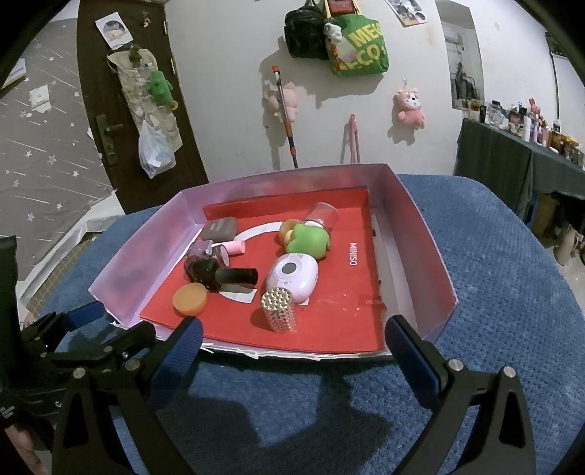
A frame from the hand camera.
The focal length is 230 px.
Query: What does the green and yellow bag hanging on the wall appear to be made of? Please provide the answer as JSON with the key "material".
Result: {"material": "fabric"}
Query: What's the as-the-crow-flies distance from the pink tray located at (435,263) to the studded cylinder located at (279,310), in mm? Answer in JSON.
Result: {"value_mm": 115}
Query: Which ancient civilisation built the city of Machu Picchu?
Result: The Inca civilisation built Machu Picchu.
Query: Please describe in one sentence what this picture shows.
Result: A pink box with a red interior holds an assortment of small objects on a dark blue surface, with black gripper parts in the foreground and bags and plush toys hanging on the wall behind.
